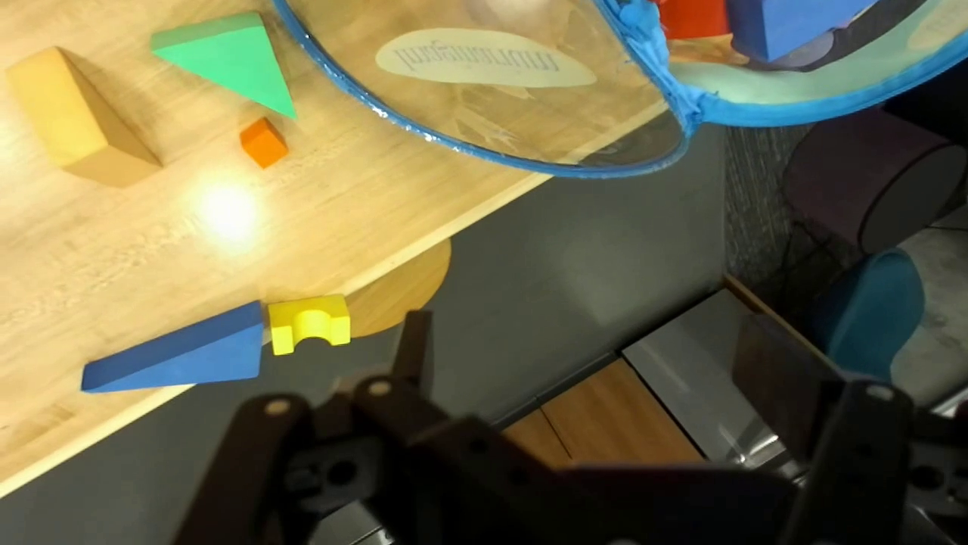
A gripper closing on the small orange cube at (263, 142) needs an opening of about 3.0 centimetres.
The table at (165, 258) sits 48.3 centimetres from the camera.
